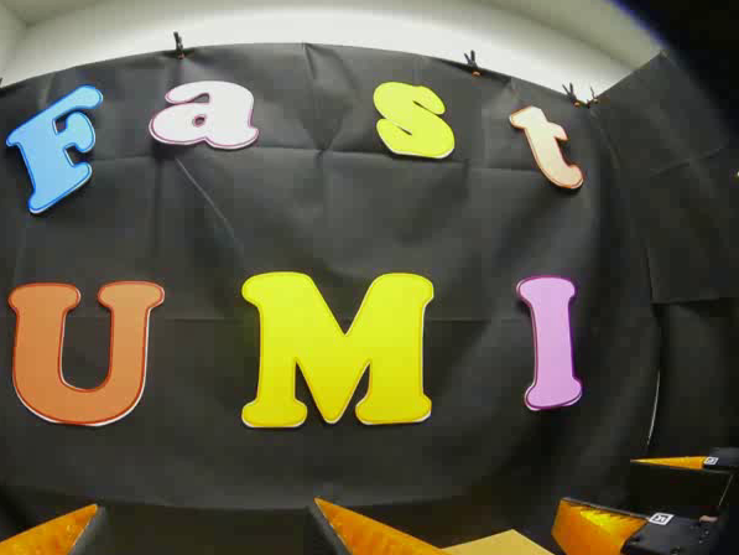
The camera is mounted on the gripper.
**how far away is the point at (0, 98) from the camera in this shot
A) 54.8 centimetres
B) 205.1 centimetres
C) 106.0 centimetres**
A

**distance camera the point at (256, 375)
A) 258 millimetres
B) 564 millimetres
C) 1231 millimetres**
B

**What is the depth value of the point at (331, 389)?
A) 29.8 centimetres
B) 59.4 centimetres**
B

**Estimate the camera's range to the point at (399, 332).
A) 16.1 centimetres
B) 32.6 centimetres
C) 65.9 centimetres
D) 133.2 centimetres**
C

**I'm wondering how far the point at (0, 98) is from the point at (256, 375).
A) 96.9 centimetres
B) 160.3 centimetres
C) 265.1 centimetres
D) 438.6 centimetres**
A

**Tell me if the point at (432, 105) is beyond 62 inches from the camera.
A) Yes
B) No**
B

